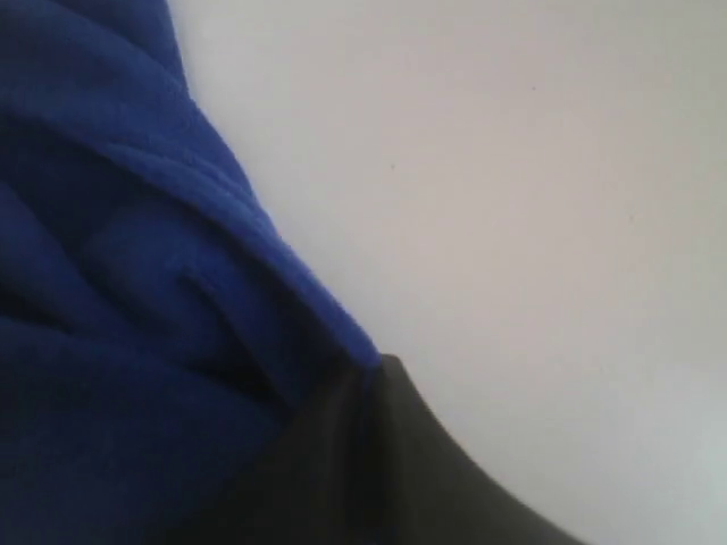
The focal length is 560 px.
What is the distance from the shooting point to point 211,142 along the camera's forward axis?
0.463 feet

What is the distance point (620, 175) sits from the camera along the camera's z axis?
16.4 cm

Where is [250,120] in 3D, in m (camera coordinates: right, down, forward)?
(-0.031, -0.035, 0.156)

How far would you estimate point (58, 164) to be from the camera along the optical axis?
0.427 feet

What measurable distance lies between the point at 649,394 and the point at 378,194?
9.5 centimetres

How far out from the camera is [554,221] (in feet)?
0.53

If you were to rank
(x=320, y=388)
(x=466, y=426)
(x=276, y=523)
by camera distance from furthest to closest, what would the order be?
(x=466, y=426)
(x=320, y=388)
(x=276, y=523)

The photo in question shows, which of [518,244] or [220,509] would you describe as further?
[518,244]

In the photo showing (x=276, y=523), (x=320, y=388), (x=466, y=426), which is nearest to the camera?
(x=276, y=523)

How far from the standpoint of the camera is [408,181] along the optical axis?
158mm

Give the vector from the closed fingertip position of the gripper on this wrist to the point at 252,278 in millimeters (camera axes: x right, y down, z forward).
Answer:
(-25, -24, 11)

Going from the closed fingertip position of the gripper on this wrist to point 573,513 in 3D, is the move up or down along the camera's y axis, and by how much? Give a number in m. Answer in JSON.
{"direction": "down", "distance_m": 0.041}

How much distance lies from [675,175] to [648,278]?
0.03m

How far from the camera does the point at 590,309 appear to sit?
0.524ft

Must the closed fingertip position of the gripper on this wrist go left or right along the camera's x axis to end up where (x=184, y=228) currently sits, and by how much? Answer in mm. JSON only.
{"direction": "left", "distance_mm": 40}

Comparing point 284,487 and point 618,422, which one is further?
point 618,422

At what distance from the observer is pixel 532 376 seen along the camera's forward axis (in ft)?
0.51

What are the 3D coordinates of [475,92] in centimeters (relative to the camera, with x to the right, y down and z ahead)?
(3.3, -4.5, 16.3)

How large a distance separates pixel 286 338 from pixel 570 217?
0.09 meters

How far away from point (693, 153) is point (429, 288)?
89mm

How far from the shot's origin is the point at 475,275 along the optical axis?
15.8cm

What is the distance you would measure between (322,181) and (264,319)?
46 millimetres

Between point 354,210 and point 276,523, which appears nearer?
point 276,523

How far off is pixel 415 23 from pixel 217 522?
0.14 meters

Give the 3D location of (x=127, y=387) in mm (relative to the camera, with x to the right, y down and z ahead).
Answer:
(-53, 32, 126)

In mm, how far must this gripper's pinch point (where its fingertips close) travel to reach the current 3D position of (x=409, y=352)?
37

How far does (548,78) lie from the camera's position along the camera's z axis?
0.17 meters
